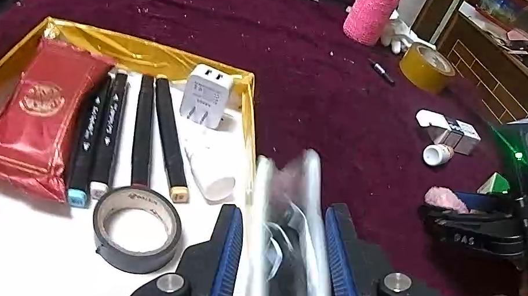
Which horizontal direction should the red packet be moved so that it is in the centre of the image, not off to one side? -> Right.
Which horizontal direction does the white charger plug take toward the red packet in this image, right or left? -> Left.
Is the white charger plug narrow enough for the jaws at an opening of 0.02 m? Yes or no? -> No.
